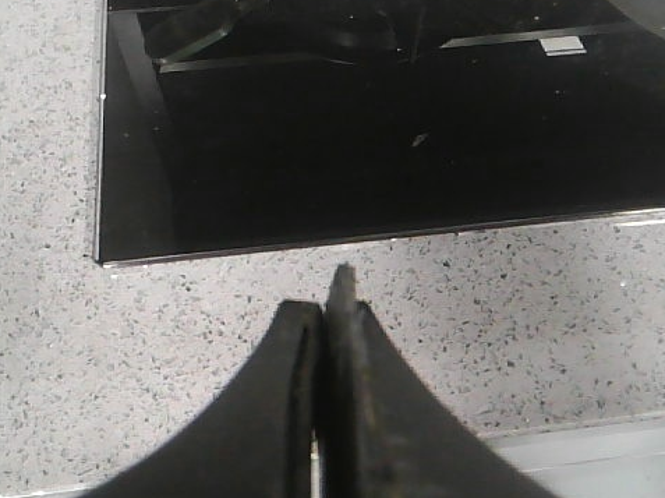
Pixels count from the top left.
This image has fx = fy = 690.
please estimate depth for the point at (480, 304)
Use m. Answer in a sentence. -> The distance from the camera to the point at (480, 304) is 0.296 m.
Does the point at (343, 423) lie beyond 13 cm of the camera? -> No
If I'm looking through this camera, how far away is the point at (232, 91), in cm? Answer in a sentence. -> Seen from the camera, the point at (232, 91) lies at a depth of 33.0 cm.
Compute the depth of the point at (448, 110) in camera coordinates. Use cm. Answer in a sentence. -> The estimated depth of the point at (448, 110) from the camera is 32.8 cm.
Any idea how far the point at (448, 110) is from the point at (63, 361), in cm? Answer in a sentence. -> In the real scene, the point at (448, 110) and the point at (63, 361) are separated by 20.3 cm, point to point.
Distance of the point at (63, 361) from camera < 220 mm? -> No
